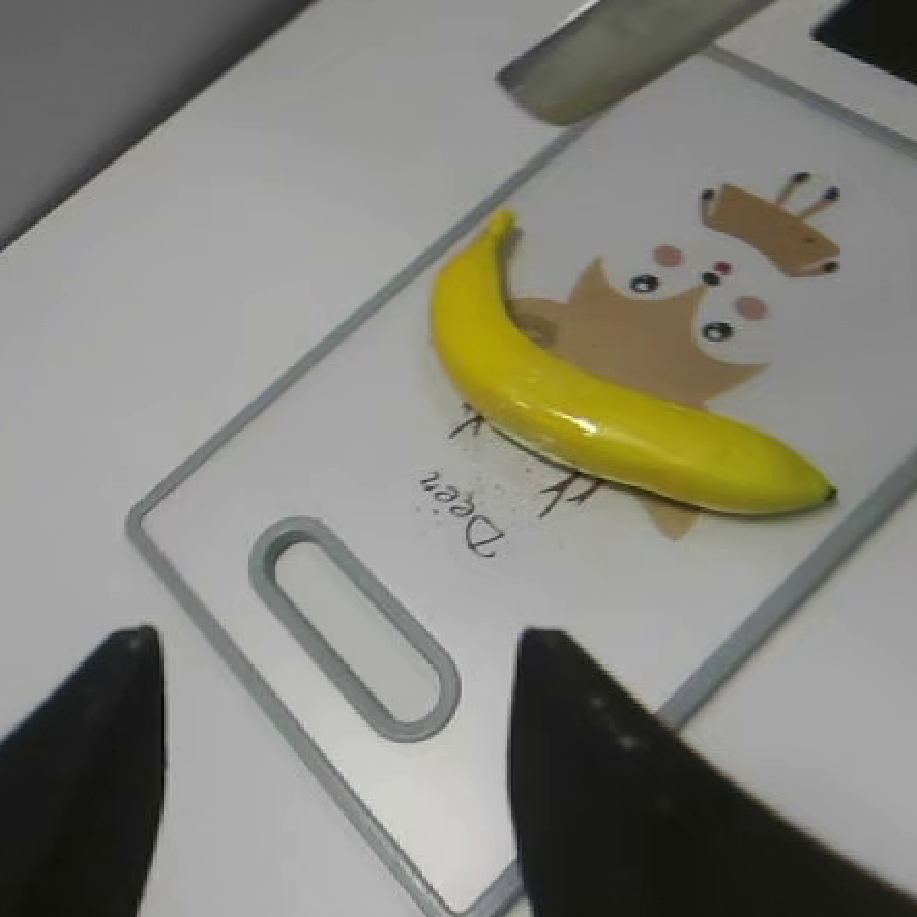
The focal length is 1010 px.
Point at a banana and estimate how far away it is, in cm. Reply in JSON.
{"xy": [615, 433], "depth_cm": 38.3}
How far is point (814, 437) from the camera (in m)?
0.402
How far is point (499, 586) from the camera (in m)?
0.406
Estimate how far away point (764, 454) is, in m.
0.368
